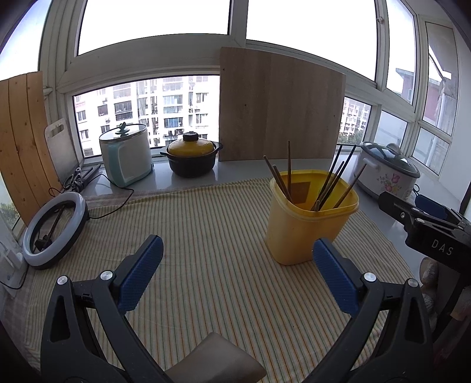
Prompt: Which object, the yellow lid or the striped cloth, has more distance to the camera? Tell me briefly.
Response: The yellow lid is farther.

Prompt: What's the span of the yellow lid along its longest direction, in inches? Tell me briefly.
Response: Estimated 5.4 inches.

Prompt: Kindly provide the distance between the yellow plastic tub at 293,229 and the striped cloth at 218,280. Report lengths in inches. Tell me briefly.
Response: ~5.9 inches

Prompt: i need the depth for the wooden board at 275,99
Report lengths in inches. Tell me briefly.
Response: The wooden board at 275,99 sits about 23.2 inches away.

